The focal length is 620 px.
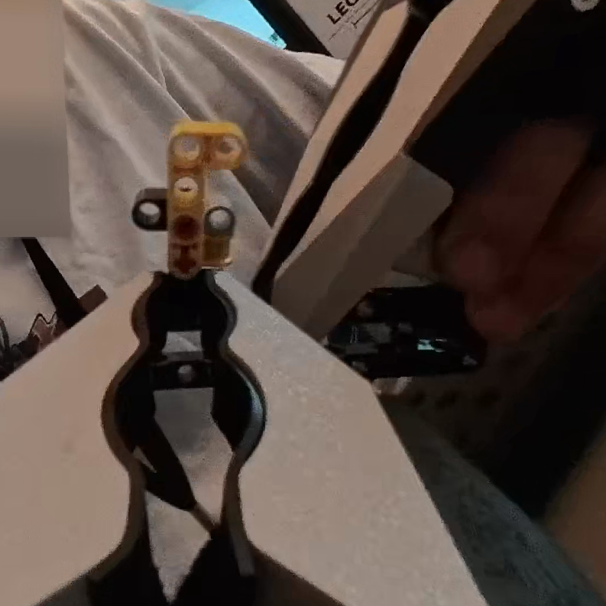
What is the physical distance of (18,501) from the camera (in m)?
0.070

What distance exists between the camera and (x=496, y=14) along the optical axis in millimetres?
126

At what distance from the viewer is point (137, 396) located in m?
0.099

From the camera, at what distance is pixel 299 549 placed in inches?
2.79

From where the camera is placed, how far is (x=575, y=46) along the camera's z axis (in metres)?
0.128

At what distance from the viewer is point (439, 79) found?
0.132 meters

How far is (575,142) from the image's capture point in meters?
0.137
